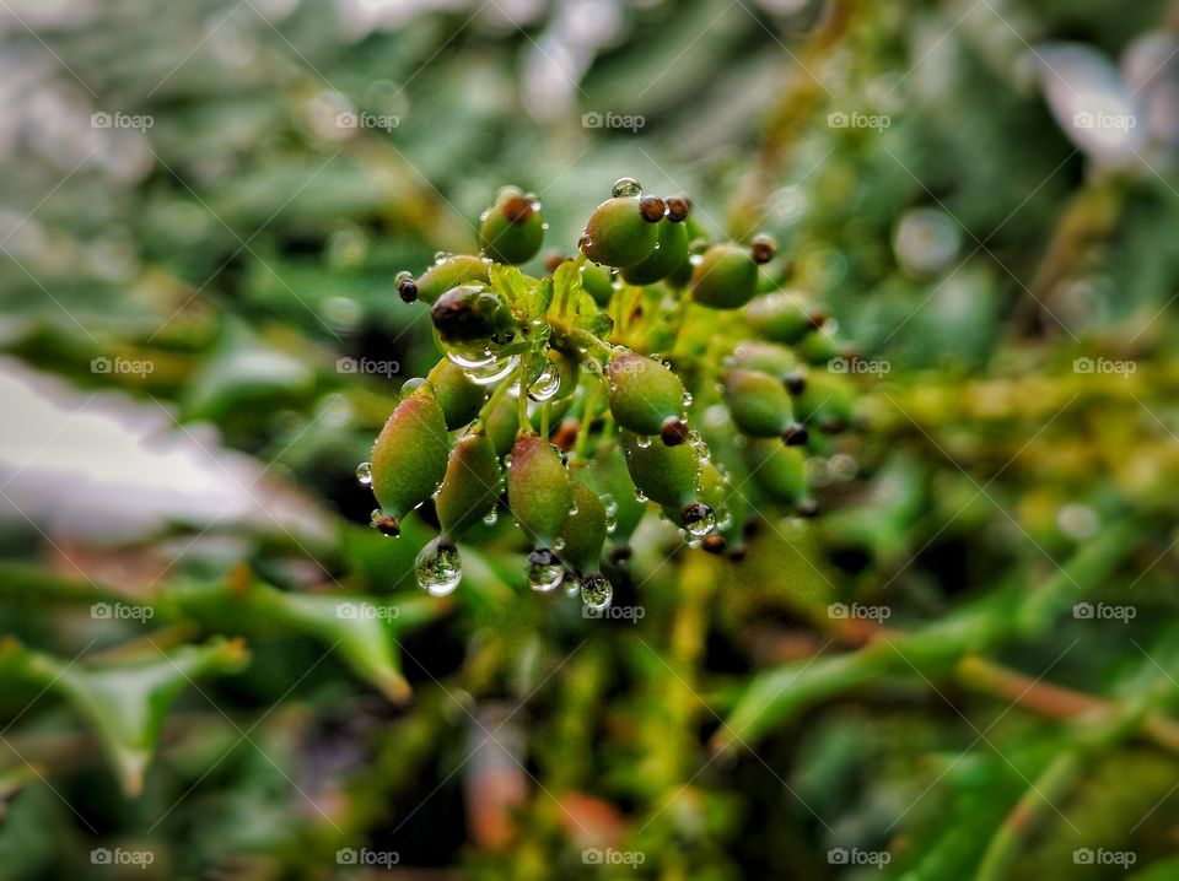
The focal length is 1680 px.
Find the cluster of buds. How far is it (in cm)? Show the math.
Location: (606, 392)
Edges: (362, 465), (830, 336)
Size in the image = sqrt((830 - 362)^2 + (465 - 336)^2) = 485 px
Physical size ≈ 2.8 cm
Distance from the camera = focal length * physical size / size in the image = 1680 * 2.8 / 485 = 9.7 cm
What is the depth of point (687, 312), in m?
0.111
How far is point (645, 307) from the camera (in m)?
0.110
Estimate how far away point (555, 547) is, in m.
0.094
